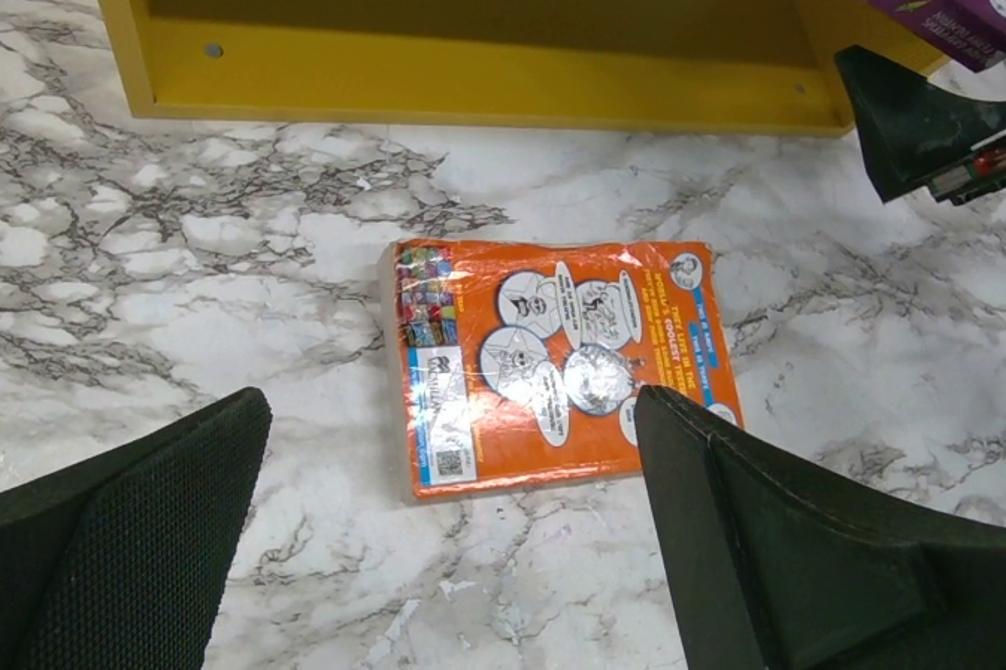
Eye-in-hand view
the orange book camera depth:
34.6 centimeters
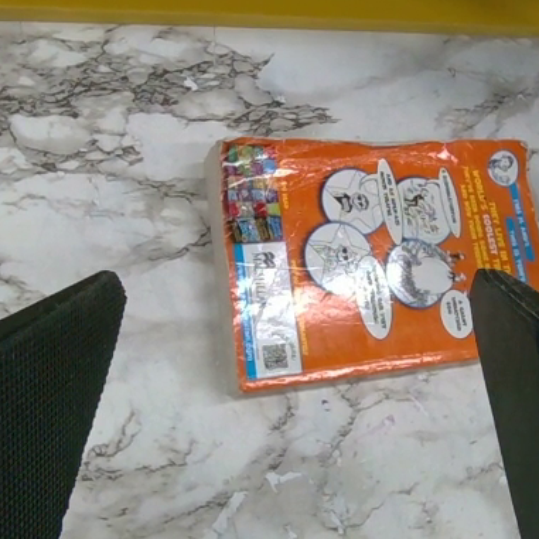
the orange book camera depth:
33.8 centimeters
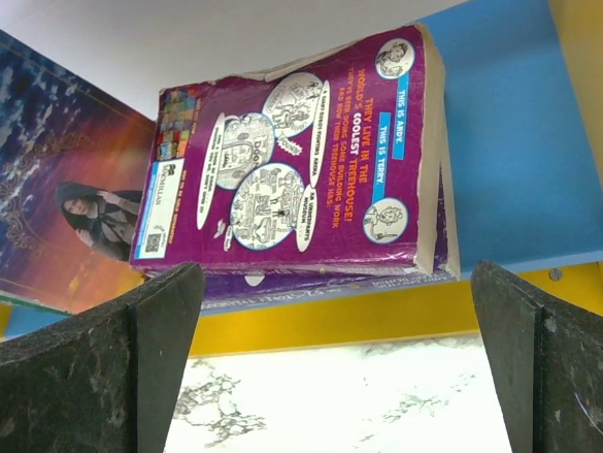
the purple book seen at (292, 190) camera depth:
24.5 centimeters
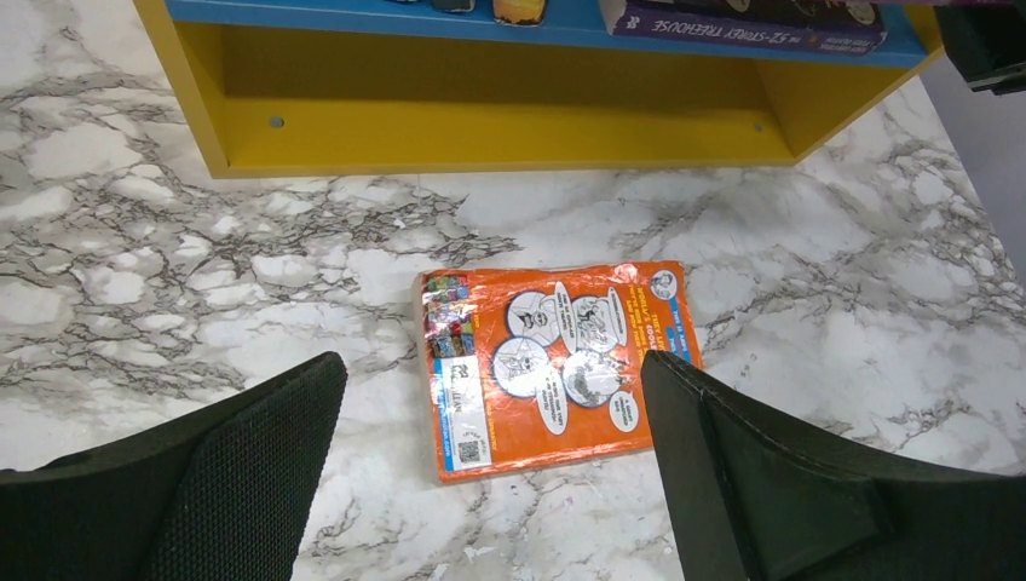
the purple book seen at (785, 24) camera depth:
31.4 centimeters
